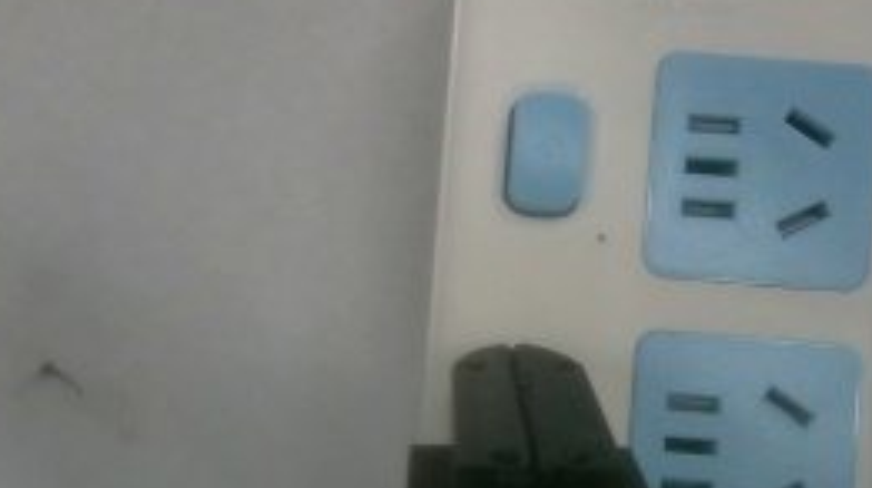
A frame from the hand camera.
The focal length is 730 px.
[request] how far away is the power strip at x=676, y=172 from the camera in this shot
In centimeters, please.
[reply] 10.9
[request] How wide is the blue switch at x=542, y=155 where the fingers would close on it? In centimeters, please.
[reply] 1.2
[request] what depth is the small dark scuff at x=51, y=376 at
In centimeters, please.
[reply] 14.1
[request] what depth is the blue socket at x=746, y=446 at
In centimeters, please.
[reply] 10.8
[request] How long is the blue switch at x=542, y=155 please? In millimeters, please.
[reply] 18
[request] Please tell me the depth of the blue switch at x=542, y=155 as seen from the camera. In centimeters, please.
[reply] 10.8
